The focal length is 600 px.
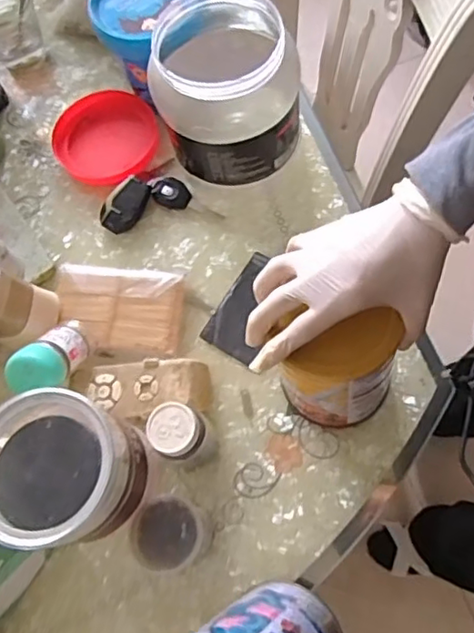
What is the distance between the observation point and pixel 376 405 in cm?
55.4

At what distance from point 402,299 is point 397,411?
192 millimetres

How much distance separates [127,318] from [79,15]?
0.379 meters

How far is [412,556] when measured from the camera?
1.198 meters

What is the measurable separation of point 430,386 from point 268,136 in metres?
0.282

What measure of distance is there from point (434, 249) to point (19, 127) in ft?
1.775

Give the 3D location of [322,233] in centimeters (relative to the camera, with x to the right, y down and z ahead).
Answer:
(6.2, -6.1, 41.9)

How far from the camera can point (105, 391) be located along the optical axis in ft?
1.871

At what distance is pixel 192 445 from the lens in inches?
18.80

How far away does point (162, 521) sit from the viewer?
1.621 ft

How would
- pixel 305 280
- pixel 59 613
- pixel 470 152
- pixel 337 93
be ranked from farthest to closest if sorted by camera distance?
pixel 337 93, pixel 59 613, pixel 305 280, pixel 470 152

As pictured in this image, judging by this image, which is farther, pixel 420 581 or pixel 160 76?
pixel 420 581

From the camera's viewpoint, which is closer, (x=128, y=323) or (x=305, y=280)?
(x=305, y=280)

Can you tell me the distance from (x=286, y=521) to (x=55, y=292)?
312 millimetres

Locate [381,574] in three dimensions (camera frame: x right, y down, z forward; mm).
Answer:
(281, 487, 1186)

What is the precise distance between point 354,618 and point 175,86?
3.381 feet

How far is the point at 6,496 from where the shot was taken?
408mm

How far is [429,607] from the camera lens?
1.152 metres

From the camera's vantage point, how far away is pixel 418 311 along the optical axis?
405mm

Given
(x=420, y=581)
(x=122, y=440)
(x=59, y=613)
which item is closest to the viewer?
(x=122, y=440)

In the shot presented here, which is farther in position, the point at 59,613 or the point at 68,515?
the point at 59,613

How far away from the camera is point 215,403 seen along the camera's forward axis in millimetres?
578

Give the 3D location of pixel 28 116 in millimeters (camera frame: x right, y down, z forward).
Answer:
(-249, -243, 711)
